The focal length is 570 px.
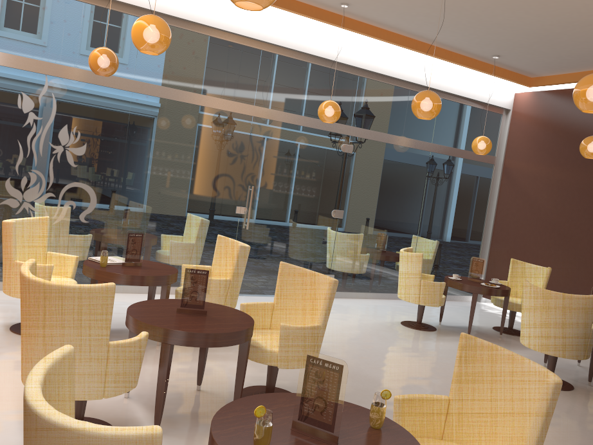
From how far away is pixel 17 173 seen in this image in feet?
21.1

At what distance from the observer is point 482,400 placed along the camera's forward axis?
295cm

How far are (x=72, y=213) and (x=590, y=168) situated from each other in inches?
294

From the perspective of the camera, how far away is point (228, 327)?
3.76m

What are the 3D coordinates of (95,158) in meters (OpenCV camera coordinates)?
(-2.41, -0.77, 6.83)

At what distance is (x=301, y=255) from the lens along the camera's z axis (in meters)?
8.44

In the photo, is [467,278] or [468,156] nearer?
[467,278]

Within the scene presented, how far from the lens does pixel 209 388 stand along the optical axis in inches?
176

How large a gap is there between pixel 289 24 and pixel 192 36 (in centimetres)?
139

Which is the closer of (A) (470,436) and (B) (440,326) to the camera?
(A) (470,436)

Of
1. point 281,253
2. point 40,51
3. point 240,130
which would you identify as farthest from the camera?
point 281,253

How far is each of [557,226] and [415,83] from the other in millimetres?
3233

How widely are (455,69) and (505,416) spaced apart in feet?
24.5

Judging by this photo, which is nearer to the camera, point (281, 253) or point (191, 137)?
point (191, 137)

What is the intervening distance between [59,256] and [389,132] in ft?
17.6

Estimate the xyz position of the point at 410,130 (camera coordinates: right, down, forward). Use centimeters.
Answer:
(184, -149, 915)

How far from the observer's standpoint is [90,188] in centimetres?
685

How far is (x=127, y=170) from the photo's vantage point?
7.04 m

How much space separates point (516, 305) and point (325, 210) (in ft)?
9.79

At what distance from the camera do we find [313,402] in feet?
7.63

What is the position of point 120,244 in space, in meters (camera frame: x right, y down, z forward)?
(-2.19, 0.27, 7.11)

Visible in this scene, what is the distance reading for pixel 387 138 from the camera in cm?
893

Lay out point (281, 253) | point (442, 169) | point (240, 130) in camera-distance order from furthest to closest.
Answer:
point (442, 169) → point (281, 253) → point (240, 130)
